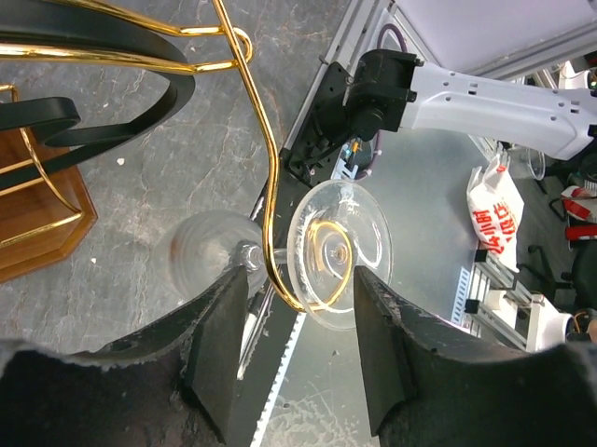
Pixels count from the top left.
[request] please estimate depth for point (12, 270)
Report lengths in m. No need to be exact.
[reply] About 0.28 meters
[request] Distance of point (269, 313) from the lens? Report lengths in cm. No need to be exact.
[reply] About 44 centimeters
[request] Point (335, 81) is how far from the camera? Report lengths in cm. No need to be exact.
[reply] About 53 centimeters
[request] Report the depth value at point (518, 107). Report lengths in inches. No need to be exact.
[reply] About 15 inches
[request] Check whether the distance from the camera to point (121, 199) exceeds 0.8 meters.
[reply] No
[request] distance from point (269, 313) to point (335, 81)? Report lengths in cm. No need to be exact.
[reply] About 34 centimeters
